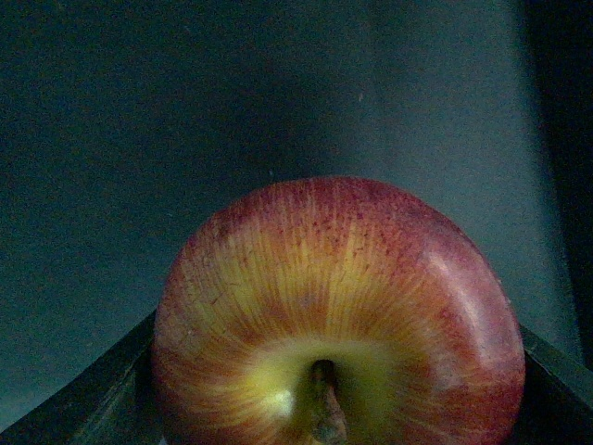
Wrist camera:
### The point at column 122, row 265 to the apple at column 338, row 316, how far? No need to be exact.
235 mm.

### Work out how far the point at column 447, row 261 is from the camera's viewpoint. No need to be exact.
62 mm.

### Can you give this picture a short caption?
A red and yellow apple seen from above against a dark surface.

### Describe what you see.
I see a red apple with yellow streaks, its stem facing me, in front of a dark, dimly lit surface, with dark gripper parts at the bottom edges.

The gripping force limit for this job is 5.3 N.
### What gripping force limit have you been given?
My gripping force limit is 5.3 N.

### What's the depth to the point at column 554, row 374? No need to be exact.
68 mm.

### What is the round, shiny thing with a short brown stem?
It's an apple.

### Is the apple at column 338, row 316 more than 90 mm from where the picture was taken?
No.

